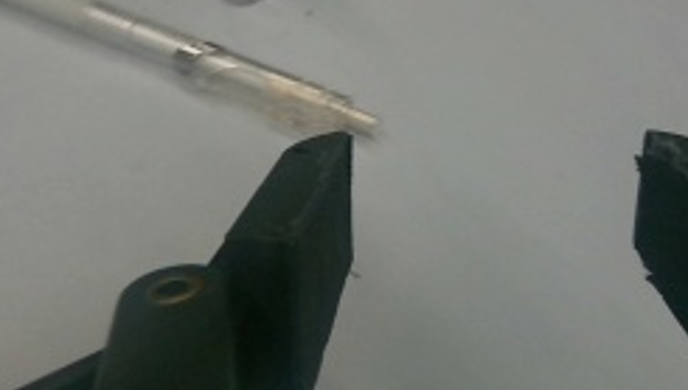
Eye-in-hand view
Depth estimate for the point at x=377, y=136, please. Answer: 7.9 in
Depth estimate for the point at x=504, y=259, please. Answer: 7.2 in
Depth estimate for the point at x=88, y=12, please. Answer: 7.7 in
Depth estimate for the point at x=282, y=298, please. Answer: 2.8 in
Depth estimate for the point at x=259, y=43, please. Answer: 8.4 in
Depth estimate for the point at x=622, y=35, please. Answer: 9.8 in
